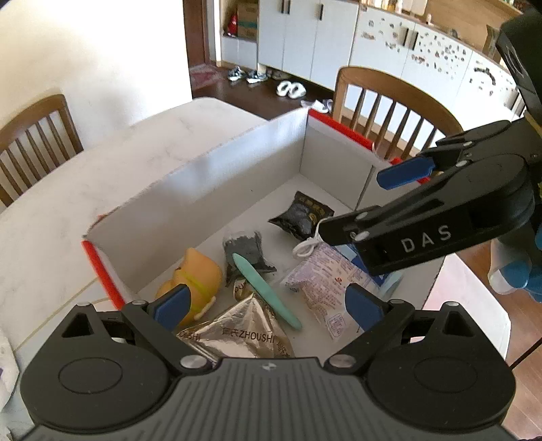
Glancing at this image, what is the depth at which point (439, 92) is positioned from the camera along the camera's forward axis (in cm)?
118.4

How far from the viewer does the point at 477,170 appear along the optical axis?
0.081 meters

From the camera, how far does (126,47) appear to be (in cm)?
72.8

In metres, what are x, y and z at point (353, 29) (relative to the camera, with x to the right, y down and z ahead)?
(0.597, -1.387, 1.311)

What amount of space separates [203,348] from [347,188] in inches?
9.21

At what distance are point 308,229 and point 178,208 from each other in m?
0.132

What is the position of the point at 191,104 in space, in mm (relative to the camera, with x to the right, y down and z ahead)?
(-165, -262, 487)

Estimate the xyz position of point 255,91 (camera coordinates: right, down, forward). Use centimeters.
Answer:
(-11.5, -124.4, 210.4)

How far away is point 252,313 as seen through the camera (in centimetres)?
19.7

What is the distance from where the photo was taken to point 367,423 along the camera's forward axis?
3.6 centimetres

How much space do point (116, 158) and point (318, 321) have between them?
0.405 metres

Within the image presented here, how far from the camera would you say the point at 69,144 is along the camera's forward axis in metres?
0.765

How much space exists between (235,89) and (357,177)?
2.254 metres

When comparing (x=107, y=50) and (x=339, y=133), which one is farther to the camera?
(x=107, y=50)

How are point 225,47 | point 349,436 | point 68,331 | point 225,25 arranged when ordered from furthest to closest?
point 225,47
point 225,25
point 68,331
point 349,436

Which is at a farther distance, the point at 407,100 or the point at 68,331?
the point at 407,100

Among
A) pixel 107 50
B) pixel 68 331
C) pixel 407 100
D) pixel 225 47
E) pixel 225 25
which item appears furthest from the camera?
pixel 225 47

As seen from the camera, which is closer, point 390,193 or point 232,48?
point 390,193

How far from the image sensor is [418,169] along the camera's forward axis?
16.7 centimetres

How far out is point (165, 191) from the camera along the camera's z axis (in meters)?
0.213

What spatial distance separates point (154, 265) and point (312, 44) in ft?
6.841

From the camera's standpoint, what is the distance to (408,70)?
1.249 metres

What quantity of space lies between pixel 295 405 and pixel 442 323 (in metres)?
0.060
